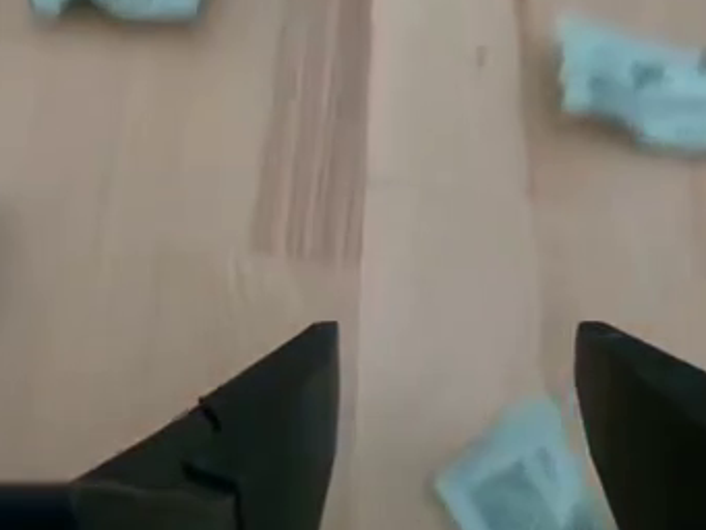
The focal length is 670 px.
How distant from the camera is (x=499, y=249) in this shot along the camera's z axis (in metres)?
0.164

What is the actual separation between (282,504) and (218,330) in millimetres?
79

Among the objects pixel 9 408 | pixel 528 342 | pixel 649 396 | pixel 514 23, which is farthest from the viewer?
pixel 514 23

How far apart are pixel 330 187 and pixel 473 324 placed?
0.154ft

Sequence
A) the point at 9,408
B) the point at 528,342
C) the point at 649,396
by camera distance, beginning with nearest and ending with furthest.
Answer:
1. the point at 649,396
2. the point at 9,408
3. the point at 528,342

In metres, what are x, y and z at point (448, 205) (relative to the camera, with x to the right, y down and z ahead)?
(0.024, -0.015, 0.165)

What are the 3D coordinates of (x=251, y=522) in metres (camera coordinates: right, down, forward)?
(-0.009, 0.024, 0.064)

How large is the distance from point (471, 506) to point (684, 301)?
0.076m

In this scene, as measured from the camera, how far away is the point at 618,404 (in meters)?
0.088

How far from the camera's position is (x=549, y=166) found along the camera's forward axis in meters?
0.172

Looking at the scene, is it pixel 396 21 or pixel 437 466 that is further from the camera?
pixel 396 21

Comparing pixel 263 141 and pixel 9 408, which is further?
pixel 263 141

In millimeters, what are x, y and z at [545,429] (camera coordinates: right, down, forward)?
(45, 38, 155)

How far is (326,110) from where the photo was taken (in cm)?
16.5

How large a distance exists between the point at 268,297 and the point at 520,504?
0.239 ft

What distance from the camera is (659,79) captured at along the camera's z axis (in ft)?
0.600

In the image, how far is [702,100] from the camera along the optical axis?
0.602 ft

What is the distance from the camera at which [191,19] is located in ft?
0.542

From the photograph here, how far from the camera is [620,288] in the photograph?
0.167m

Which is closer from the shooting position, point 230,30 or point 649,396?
point 649,396

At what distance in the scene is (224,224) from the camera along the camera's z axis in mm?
155

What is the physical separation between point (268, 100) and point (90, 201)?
0.047m

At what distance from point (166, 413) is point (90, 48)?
86mm
